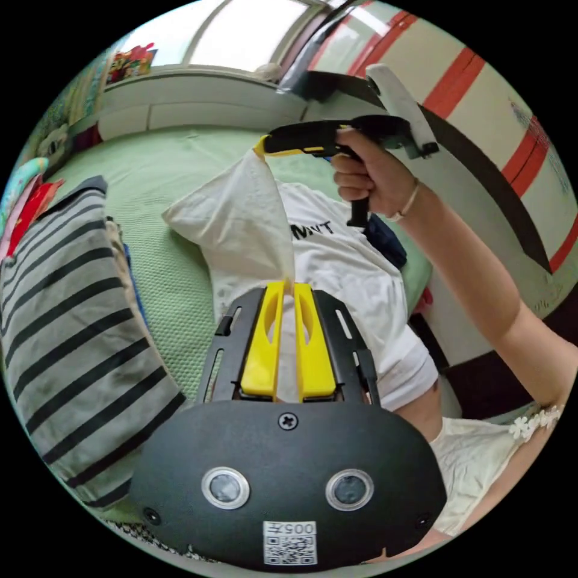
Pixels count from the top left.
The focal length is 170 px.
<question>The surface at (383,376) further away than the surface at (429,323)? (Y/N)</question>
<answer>N</answer>
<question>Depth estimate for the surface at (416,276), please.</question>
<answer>approx. 0.677 m</answer>
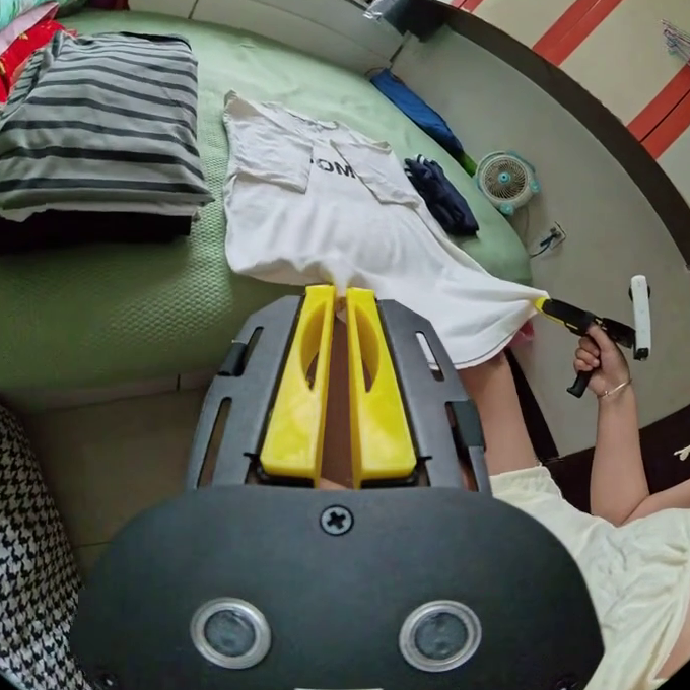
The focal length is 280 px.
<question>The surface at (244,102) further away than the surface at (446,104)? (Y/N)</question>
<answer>N</answer>
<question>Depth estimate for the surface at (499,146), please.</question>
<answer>approx. 1.243 m</answer>
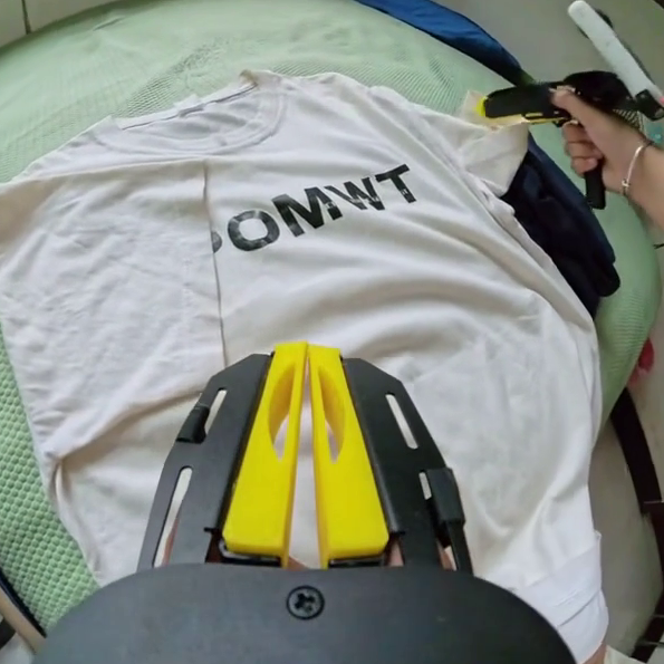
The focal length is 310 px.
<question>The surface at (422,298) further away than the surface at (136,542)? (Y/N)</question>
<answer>Y</answer>
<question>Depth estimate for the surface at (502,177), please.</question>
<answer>approx. 0.351 m</answer>
